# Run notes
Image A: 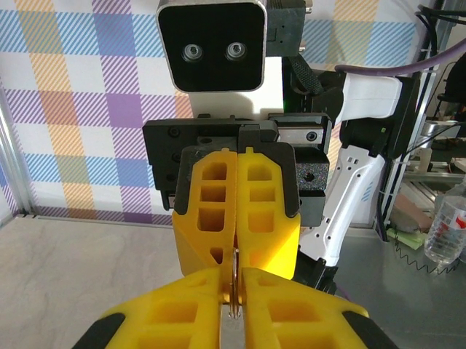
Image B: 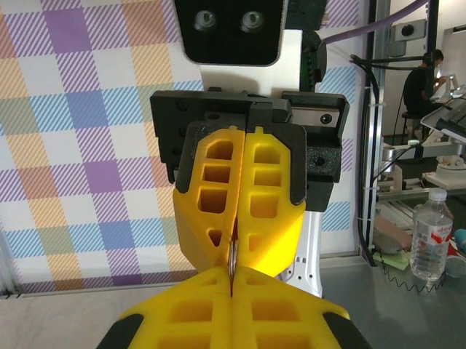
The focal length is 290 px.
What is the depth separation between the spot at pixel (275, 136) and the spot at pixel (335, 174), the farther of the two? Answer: roughly 3.8 centimetres
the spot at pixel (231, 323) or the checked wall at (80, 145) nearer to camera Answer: the spot at pixel (231, 323)
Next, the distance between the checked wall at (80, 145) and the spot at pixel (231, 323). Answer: roughly 77.8 centimetres
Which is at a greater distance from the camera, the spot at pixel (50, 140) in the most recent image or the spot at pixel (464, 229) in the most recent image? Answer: the spot at pixel (464, 229) in the most recent image
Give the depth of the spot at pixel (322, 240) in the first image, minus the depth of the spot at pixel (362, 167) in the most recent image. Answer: -27.7 centimetres
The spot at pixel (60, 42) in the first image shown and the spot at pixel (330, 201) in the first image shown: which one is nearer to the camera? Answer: the spot at pixel (330, 201) in the first image shown
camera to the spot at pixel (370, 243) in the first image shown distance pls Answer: roughly 74.2 centimetres
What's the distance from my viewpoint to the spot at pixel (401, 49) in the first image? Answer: roughly 61.9 centimetres
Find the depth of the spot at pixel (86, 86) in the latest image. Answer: roughly 68.0 centimetres
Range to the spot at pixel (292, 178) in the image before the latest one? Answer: roughly 11.8 centimetres
